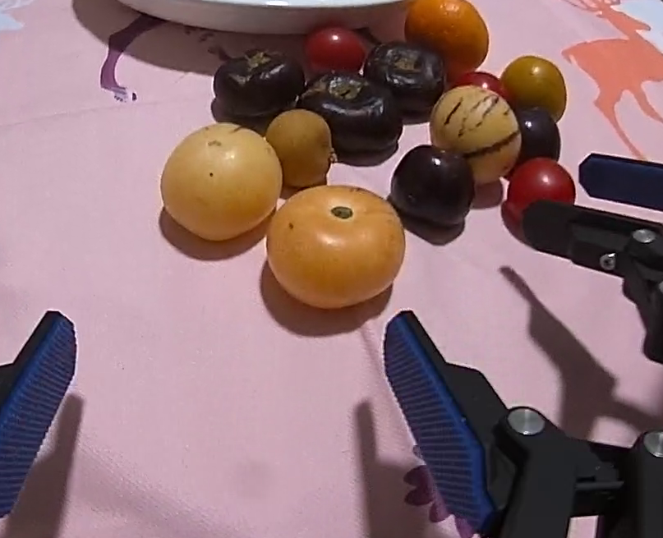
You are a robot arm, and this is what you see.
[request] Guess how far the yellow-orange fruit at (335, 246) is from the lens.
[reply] 5.9 in
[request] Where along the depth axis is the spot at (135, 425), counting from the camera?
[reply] 5.2 in
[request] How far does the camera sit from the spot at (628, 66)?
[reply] 12.1 in
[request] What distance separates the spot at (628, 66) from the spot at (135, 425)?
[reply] 14.9 in
